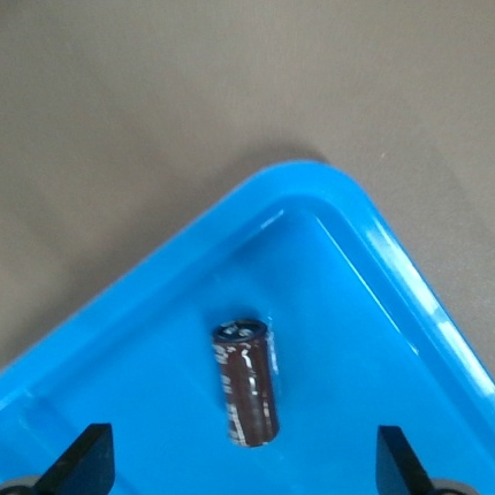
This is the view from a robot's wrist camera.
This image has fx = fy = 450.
**Question:** Do you know how far the fingertips are from the dark brown capacitor at <245, 383>?
**Answer:** 2.4 inches

